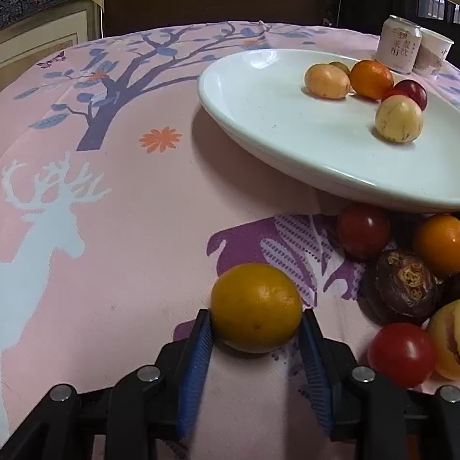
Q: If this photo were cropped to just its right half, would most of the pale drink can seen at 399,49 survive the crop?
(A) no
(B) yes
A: (B) yes
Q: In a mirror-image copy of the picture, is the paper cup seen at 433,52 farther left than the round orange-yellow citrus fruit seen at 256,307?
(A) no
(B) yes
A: (B) yes
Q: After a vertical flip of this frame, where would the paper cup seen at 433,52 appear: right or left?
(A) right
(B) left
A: (A) right
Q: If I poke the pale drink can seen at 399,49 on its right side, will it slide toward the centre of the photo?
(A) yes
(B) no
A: (A) yes
